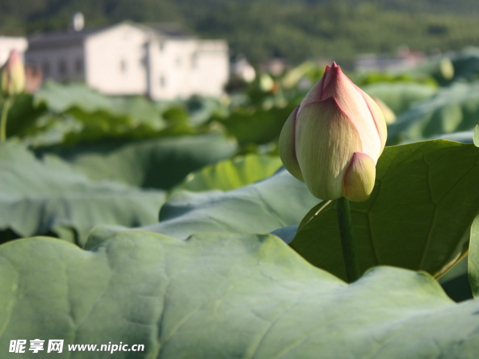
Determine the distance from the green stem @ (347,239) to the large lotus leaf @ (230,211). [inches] 10.6
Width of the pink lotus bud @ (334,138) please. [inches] 3.3
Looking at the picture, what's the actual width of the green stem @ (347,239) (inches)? 0.4
